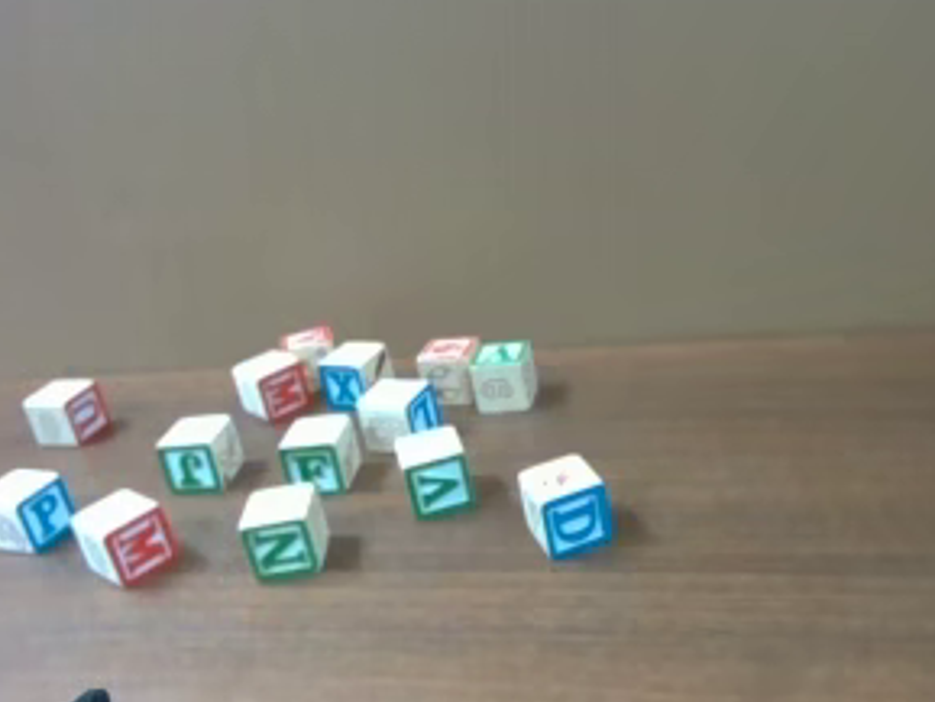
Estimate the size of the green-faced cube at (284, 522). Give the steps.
Physical size ≈ 4.2 cm
Edge pixels: (284, 486), (284, 580)
Size in the image = 580 - 486 = 94 px
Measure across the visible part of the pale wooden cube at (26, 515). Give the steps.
Physical size ≈ 4.3 cm
Edge pixels: (6, 474), (44, 549)
Size in the image = √((44 - 6)² + (549 - 474)²) = 84 px
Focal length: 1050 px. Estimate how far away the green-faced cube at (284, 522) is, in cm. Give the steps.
Depth = focal length · physical size / size in the image = 1050 · 4.2 / 94 = 46.9 cm
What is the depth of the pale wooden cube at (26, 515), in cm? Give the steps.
Depth = focal length · physical size / size in the image = 1050 · 4.3 / 84 = 53.8 cm
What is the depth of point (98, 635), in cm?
44.9
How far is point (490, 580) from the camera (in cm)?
44.8
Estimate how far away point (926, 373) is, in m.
0.568
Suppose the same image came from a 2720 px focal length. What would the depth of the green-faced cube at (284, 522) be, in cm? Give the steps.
Depth = focal length · physical size / size in the image = 2720 · 4.2 / 94 = 121.5 cm
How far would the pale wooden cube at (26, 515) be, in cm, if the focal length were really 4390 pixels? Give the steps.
Depth = focal length · physical size / size in the image = 4390 · 4.3 / 84 = 224.7 cm
